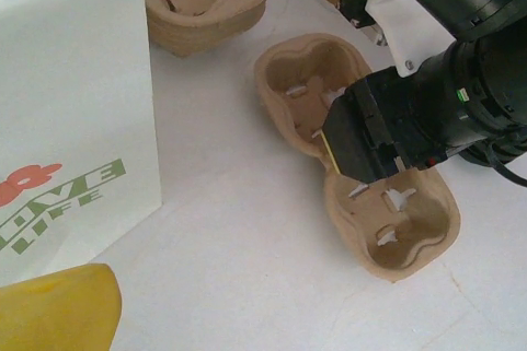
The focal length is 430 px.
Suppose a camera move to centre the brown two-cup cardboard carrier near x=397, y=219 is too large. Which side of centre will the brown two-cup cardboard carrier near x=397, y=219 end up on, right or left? Left.
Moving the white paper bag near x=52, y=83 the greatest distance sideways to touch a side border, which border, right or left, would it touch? Right.
